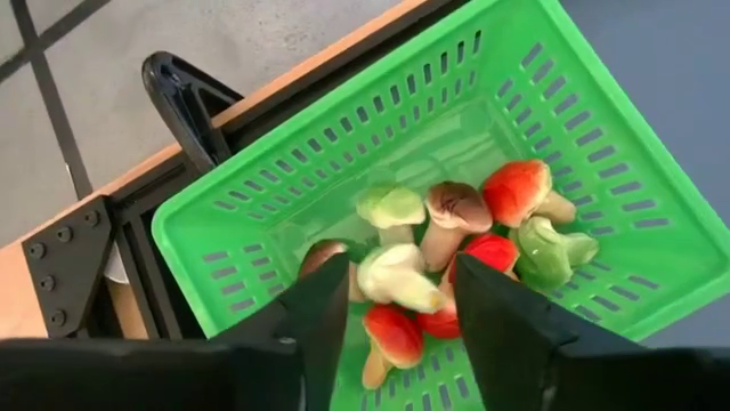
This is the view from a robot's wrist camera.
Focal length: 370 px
How far do I shift left or right to line up with the green basket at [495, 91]? [cm]
Answer:
Right 4.5 centimetres.
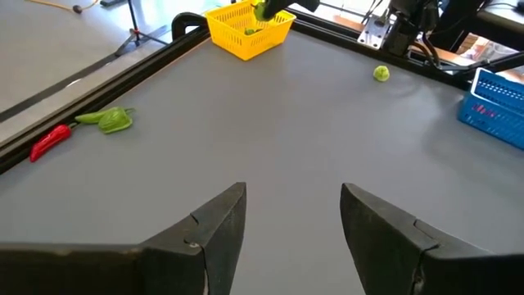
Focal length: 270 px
How far do I shift left or right to line up with the green pepper at [115, 121]? [cm]
Answer:
Left 20.1 centimetres.
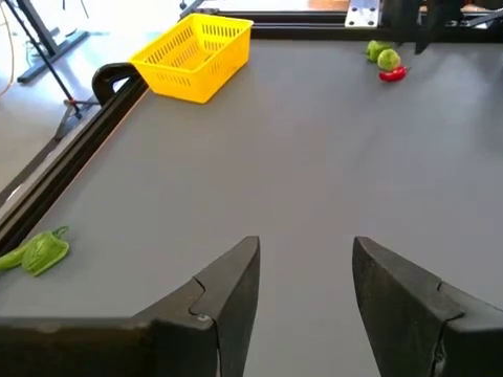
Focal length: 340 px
How far do I shift left or right to line up with the green pepper at [46, 251]? [cm]
Answer:
Left 21.6 centimetres.
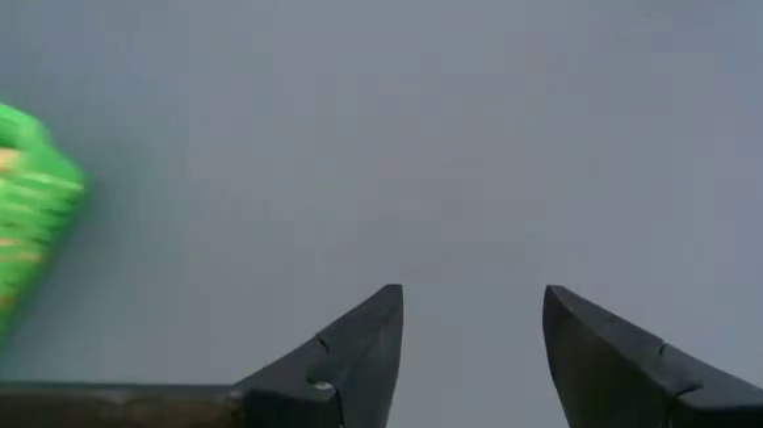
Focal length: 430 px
How far do I shift left or right to line up with the green basket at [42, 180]? [cm]
Answer:
Left 17.0 centimetres.
